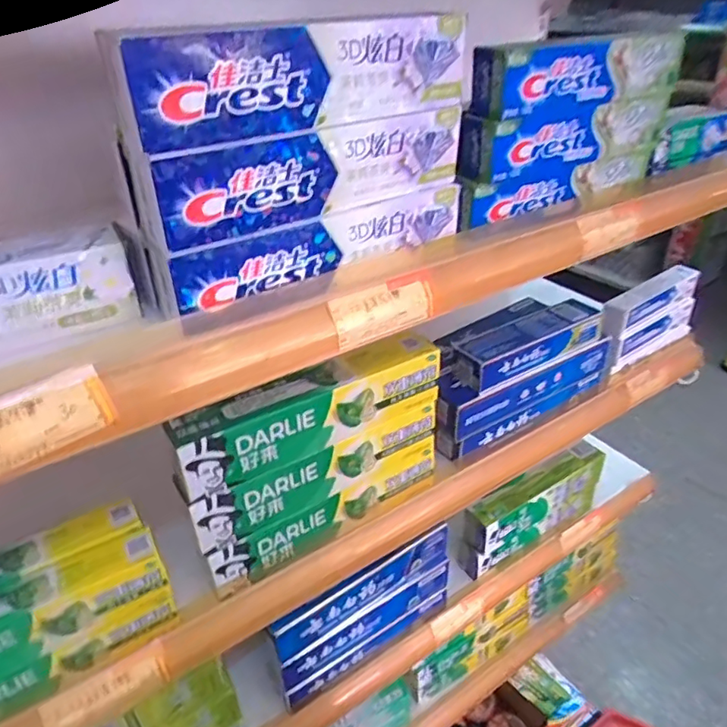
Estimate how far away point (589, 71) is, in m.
0.441
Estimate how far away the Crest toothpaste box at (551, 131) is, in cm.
47.8
